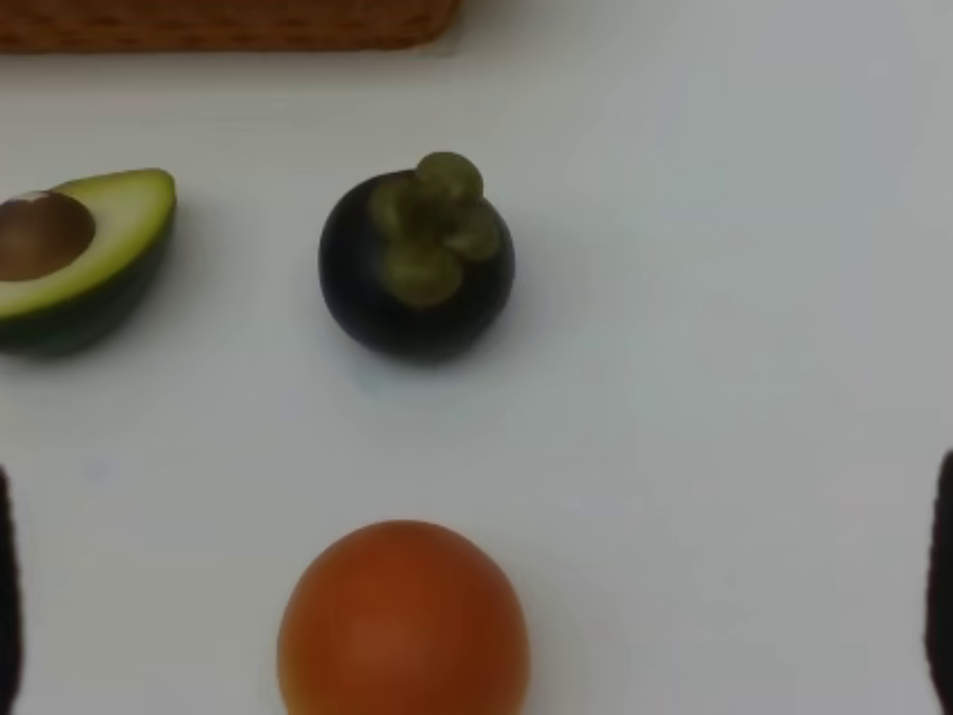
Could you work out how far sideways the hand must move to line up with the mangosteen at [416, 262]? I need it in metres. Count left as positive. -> 0.007
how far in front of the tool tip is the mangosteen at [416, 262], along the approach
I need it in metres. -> 0.272
